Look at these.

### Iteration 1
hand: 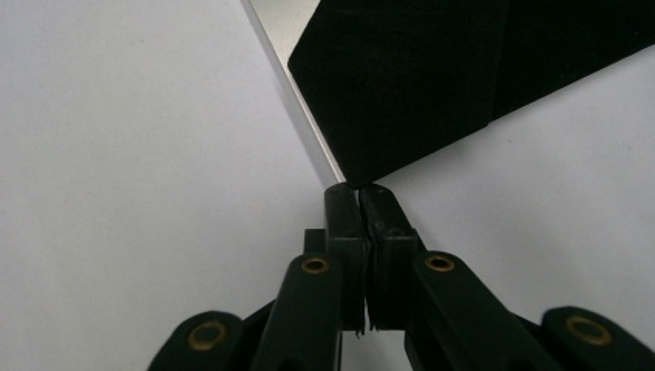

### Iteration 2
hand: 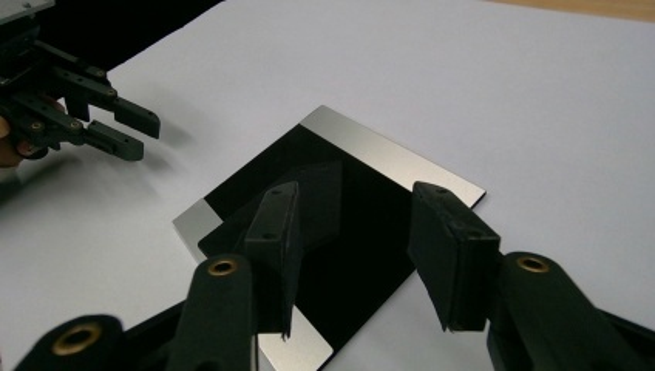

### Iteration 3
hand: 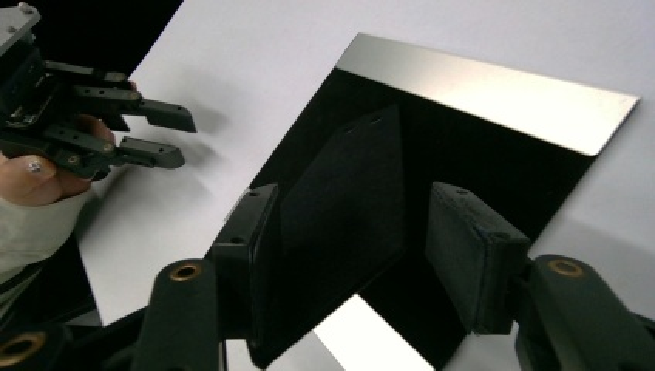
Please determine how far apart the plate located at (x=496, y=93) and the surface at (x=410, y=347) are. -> About 12.4 cm
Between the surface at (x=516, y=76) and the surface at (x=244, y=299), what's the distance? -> About 16.1 cm
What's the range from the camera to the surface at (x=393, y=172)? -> About 10.5 cm
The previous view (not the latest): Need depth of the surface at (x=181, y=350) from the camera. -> About 5.1 cm
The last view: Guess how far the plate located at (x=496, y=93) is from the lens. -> About 16.3 cm
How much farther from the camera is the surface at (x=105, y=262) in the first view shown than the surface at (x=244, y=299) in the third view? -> 4.3 cm
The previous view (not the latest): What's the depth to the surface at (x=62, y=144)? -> About 35.9 cm
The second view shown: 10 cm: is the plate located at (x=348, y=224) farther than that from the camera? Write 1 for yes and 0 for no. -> 1
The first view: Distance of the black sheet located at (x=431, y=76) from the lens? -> About 11.4 cm
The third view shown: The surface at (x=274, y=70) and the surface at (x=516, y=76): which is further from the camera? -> The surface at (x=274, y=70)
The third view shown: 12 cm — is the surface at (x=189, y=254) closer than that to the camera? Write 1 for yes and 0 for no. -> 0
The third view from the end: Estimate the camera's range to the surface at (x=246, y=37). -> About 12.3 cm
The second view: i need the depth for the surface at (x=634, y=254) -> About 17.1 cm
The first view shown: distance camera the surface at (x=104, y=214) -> About 11.6 cm
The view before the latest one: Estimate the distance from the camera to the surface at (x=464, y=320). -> About 7.7 cm
